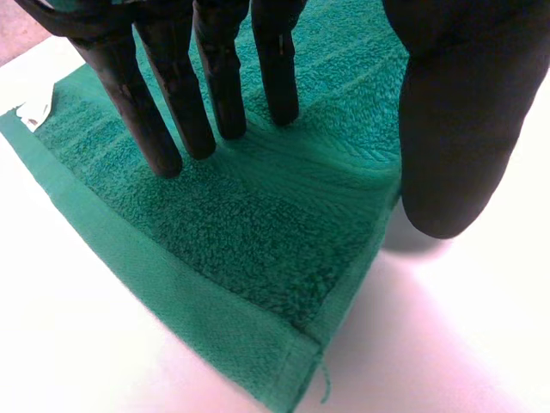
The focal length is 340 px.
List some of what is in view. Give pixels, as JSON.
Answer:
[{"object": "towel", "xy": [258, 249]}]

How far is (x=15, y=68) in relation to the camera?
1.635 feet
